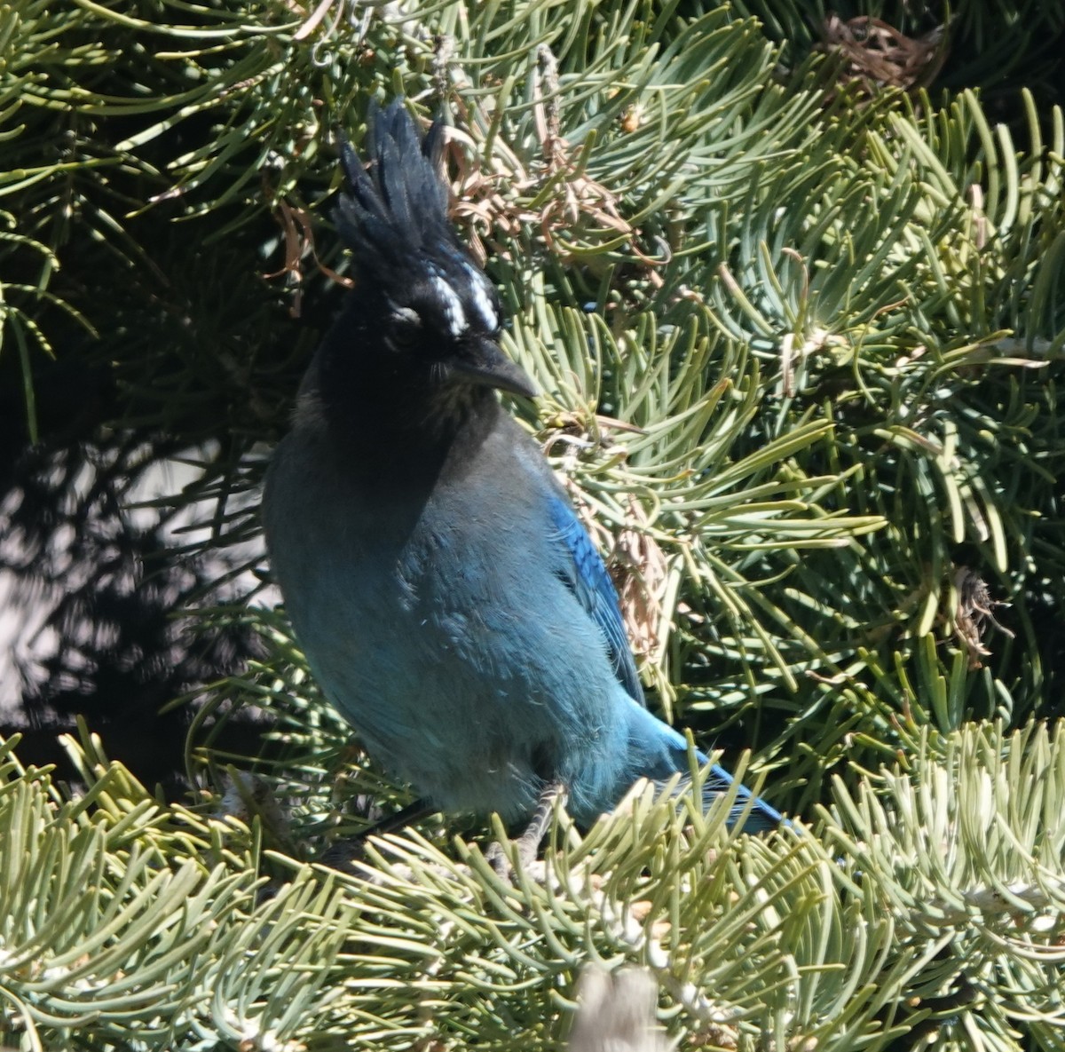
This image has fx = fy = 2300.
1. Is the width of the bird above 20 cm?
[A] Yes
[B] No
[B]
